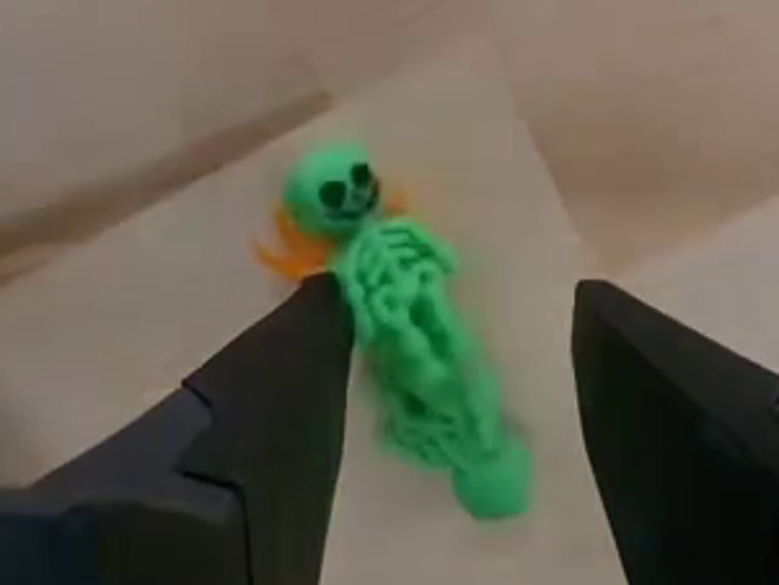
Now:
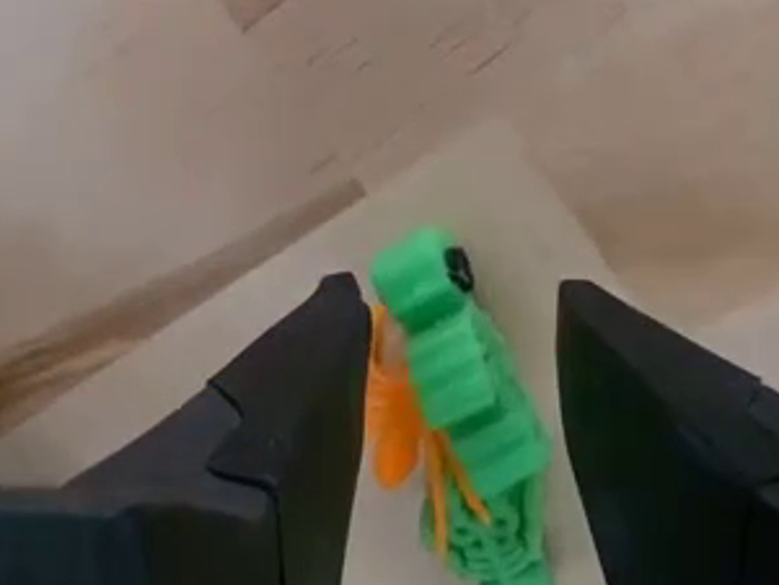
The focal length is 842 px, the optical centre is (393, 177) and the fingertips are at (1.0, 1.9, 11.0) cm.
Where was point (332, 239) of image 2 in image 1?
[294, 150]
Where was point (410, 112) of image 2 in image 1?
[388, 27]
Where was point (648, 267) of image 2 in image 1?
[600, 203]
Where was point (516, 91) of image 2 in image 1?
[497, 15]
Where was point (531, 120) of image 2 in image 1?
[508, 44]
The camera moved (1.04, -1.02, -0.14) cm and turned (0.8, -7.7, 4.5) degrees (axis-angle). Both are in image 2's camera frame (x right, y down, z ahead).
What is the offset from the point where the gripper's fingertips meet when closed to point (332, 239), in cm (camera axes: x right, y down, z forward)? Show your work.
Same point in image 1: (294, 150)
Lens distortion: small
With the camera's turn undone = (294, 150) rotated by (-0.8, 7.7, -4.5) degrees = (406, 165)
Disparity in x = 406 - 332 = 74 px
Pixels from centre = 406 - 393 = 13 px
Depth = (focal length * move right - pixels from centre * move ahead) / disparity = (842 * 1.04 - 13 * (-0.14)) / 74 = (875.68 - (-1.82)) / 74 = 877.5 / 74 = 11.9 cm
Right of the camera = (x - centre x) * depth / focal length = (332 - 393) * 11.9 / 842 = -0.9 cm
Down from the camera = (y - centre y) * depth / focal length = (239 - 177) * 11.9 / 842 = 0.9 cm
Offset = (right, down, depth) - fingertips = (-0.9, 0.9, 11.9) - (1.0, 1.9, 11.0) = (-1.9, -1.0, 0.9) cm
If I closed now, would that point be between the fingertips? maybe
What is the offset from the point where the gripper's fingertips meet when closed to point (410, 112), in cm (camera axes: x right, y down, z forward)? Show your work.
Same point in image 1: (388, 27)
Lens distortion: small
With the camera's turn undone = (388, 27) rotated by (-0.8, 7.7, -4.5) degrees = (490, 34)
Disparity in x = 490 - 410 = 80 px
Pixels from centre = 490 - 393 = 97 px
Depth = (focal length * move right - pixels from centre * move ahead) / disparity = (842 * 1.04 - 97 * (-0.14)) / 80 = (875.68 - (-13.58)) / 80 = 889.26 / 80 = 11.1 cm
Right of the camera = (x - centre x) * depth / focal length = (410 - 393) * 11.1 / 842 = 0.2 cm
Down from the camera = (y - centre y) * depth / focal length = (112 - 177) * 11.1 / 842 = -0.9 cm
Offset = (right, down, depth) - fingertips = (0.2, -0.9, 11.1) - (1.0, 1.9, 11.0) = (-0.8, -2.8, 0.1) cm
If I closed now, would that point be between the fingertips? no
